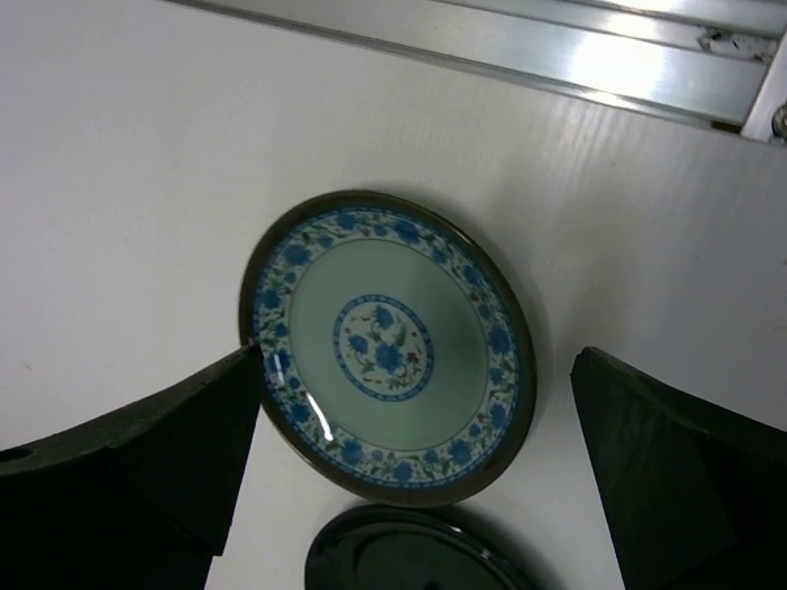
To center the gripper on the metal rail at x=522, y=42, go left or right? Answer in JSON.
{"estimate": "right"}
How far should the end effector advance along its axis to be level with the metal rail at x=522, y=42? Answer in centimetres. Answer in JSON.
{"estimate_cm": 10.7}
